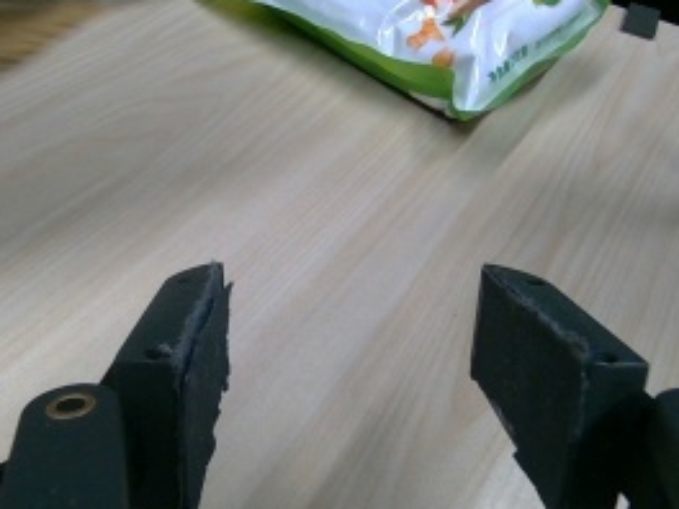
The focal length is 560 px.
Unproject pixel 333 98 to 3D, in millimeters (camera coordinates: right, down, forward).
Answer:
(-4, -76, 277)

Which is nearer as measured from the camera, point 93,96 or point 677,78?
point 93,96

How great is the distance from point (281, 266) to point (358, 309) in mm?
32

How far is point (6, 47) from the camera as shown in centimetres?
27.2

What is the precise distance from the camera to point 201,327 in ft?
0.265

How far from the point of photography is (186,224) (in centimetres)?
20.9

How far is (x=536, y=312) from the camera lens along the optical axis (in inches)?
3.35

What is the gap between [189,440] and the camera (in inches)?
2.85

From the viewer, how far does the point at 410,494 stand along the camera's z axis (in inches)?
6.03

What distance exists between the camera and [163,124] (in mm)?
247

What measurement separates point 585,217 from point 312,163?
4.62 inches

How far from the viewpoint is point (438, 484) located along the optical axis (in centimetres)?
15.6

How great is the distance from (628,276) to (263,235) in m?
0.142

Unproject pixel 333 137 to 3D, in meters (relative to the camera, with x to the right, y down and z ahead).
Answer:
(-0.003, -0.053, 0.257)

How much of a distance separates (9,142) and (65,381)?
121 millimetres

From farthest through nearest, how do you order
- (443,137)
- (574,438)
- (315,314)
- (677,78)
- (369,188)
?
(677,78), (443,137), (369,188), (315,314), (574,438)

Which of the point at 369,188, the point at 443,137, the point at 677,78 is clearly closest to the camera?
the point at 369,188

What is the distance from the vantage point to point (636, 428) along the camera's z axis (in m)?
0.073

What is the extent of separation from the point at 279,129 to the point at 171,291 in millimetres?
177

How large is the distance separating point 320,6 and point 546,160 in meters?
0.136

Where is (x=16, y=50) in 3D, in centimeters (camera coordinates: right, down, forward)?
(-16.2, -10.2, 27.1)

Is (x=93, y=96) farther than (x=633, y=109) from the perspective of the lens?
No
